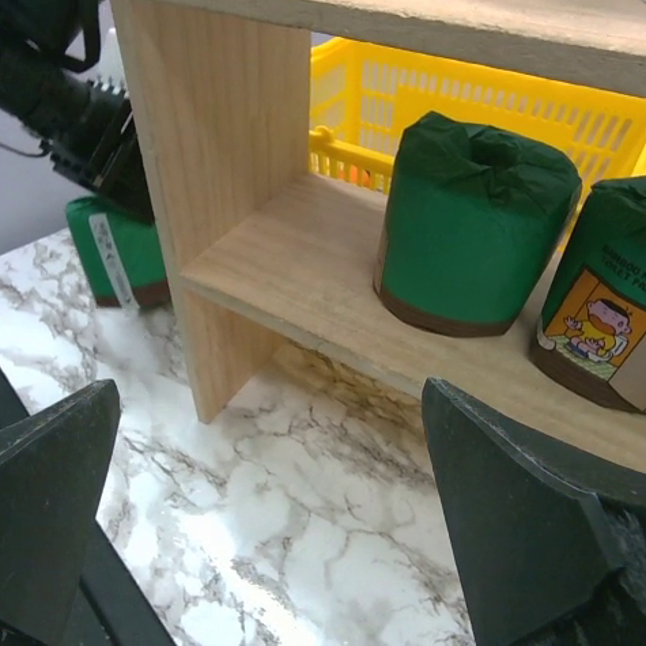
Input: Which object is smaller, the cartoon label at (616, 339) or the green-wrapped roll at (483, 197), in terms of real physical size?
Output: cartoon label
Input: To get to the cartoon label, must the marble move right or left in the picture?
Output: right
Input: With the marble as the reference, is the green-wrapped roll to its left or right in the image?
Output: right
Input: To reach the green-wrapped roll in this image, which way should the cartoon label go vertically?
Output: up
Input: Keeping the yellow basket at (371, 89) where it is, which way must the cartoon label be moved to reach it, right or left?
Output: left
